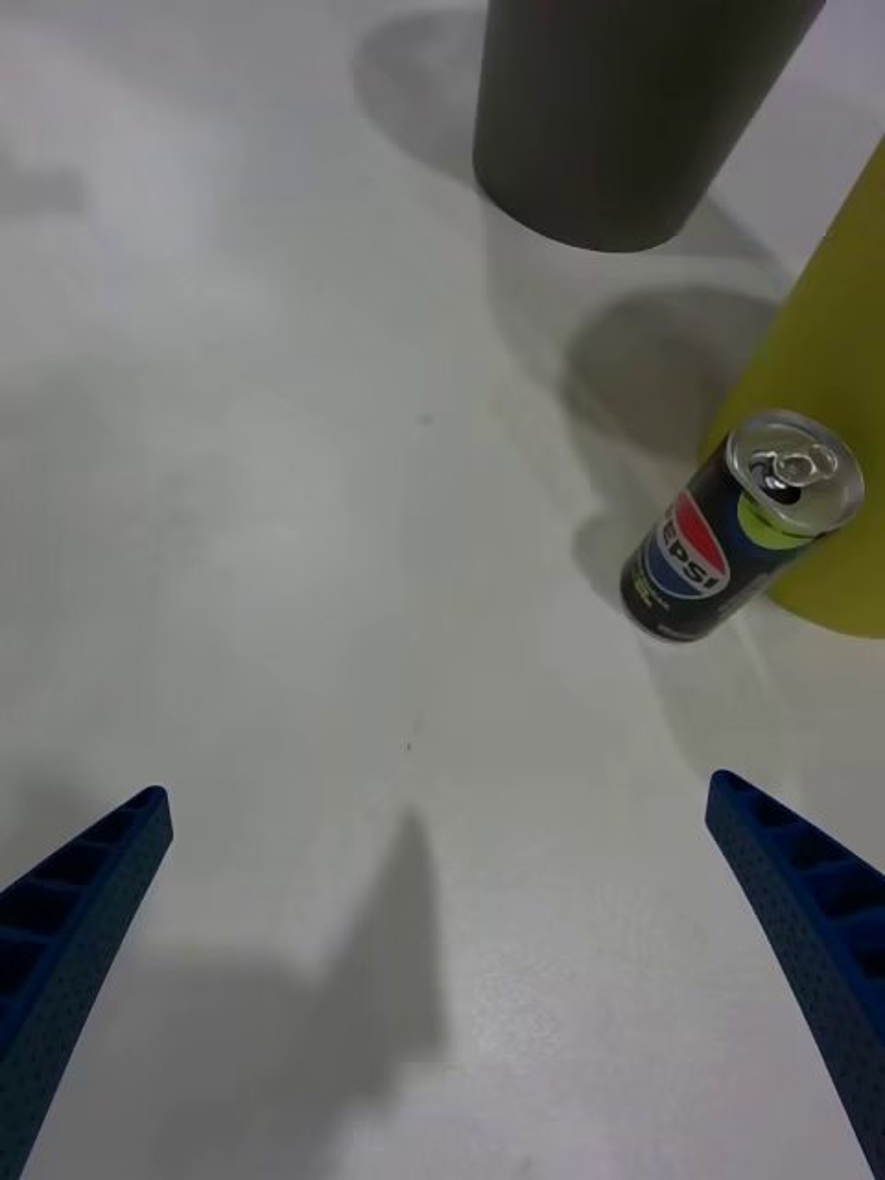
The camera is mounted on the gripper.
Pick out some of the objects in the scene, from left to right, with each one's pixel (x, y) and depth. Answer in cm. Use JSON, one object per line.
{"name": "dark gray cup", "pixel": [601, 124], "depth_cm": 38.6}
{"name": "black pepsi can", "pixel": [778, 483], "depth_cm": 25.3}
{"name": "yellow cylindrical container", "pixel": [823, 358], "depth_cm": 27.7}

